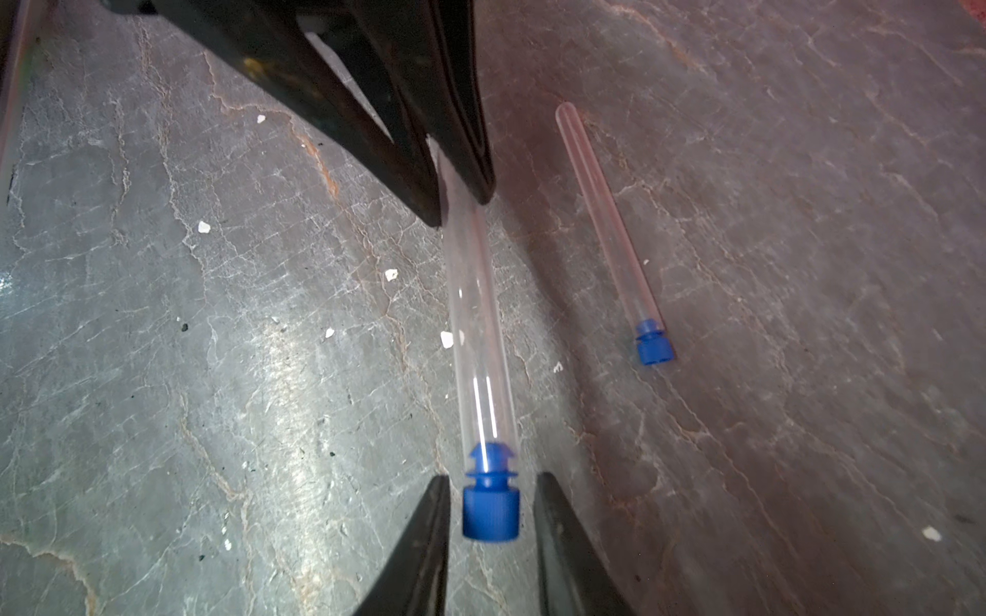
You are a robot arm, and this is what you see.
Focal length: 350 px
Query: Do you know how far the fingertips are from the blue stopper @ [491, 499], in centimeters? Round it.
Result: 1 centimeter.
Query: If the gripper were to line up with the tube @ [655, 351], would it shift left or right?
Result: Right.
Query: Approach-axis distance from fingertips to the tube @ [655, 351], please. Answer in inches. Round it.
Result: 3 inches.
